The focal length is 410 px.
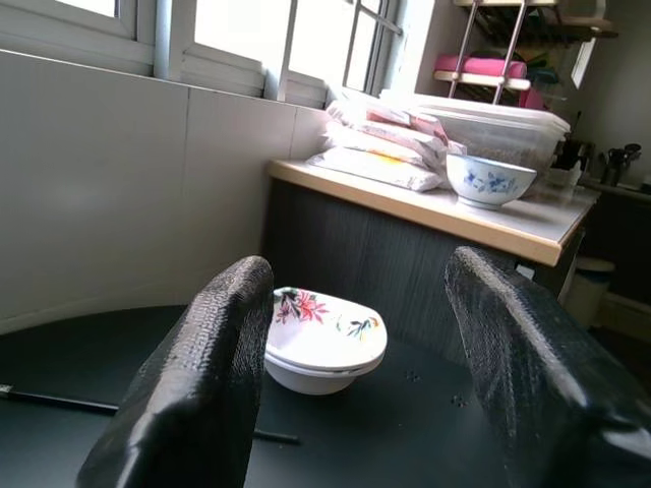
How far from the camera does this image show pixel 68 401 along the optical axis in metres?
0.32

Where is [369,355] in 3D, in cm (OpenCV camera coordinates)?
(4.1, 10.8, 38.6)

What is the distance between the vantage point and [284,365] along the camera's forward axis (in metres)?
0.34

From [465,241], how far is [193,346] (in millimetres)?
467

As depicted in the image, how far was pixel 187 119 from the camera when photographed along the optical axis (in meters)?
0.50

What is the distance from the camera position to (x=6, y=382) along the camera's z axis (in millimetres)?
336

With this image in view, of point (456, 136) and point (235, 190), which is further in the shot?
point (456, 136)

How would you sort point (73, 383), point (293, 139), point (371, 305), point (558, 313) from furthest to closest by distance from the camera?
point (293, 139) > point (371, 305) > point (73, 383) > point (558, 313)

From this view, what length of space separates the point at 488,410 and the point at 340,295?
53.2 cm

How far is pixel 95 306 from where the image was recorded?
473 millimetres

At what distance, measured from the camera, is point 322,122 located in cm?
73.1

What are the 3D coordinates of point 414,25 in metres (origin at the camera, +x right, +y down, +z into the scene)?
(0.204, -0.496, 0.943)

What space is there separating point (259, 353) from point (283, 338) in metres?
0.36

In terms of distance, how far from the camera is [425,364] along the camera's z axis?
48.7cm

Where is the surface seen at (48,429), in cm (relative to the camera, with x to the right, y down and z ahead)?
(-20.4, 13.8, 30.0)

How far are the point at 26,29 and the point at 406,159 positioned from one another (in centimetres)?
48.0

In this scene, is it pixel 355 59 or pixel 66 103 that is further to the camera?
pixel 355 59

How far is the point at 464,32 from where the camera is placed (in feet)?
3.44

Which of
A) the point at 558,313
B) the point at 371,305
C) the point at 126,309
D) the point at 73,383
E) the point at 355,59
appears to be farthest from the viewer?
the point at 355,59

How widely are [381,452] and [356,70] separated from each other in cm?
83.0

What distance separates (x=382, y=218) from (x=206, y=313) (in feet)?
1.61

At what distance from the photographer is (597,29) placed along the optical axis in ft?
3.33
